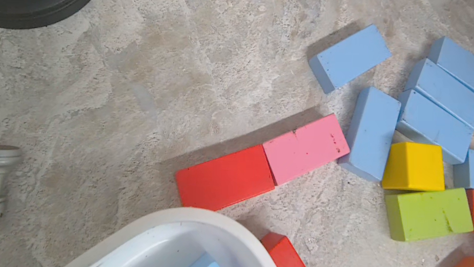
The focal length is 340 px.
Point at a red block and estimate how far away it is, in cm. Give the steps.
Position in the image: (220, 183)
Opposite edges: (180, 196), (269, 167)
Size in the image = √((269 - 180)² + (196 - 167)²) = 94 px
True size ≈ 5.8 cm
Depth = focal length × true size / size in the image = 340 × 5.8 / 94 = 21.0 cm
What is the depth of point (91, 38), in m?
0.228
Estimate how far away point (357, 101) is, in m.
0.262
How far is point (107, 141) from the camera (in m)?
0.216
